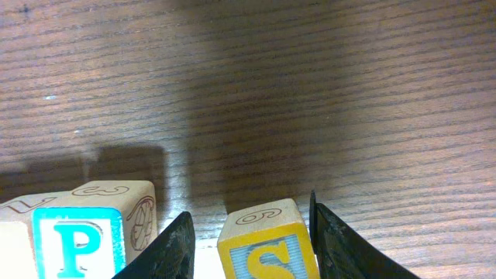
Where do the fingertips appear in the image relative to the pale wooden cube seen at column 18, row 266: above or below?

Above

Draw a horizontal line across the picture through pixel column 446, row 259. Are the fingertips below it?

No

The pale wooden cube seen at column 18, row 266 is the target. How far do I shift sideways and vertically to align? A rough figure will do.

Left 7 centimeters, then down 0 centimeters

